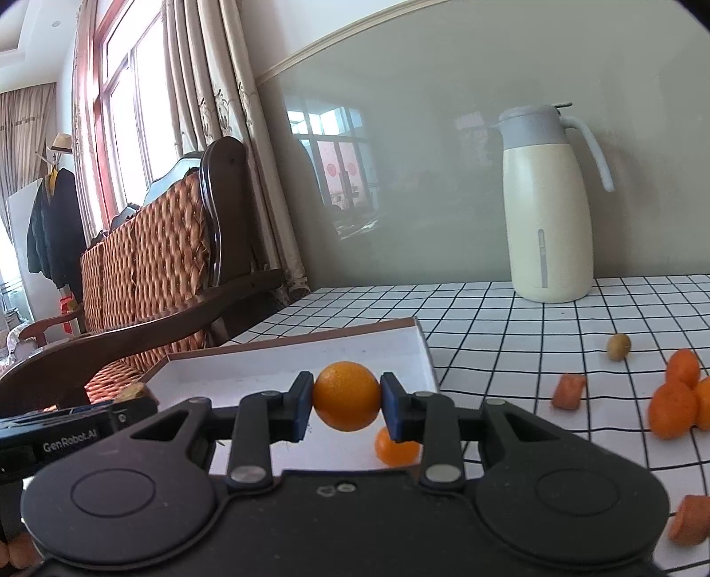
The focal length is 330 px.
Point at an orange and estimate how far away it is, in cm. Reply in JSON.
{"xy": [346, 391], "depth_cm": 12.6}
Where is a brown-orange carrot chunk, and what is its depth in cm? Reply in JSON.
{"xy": [570, 387], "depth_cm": 20.5}
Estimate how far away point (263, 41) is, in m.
0.647
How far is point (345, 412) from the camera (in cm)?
12.4
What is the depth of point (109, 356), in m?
0.406
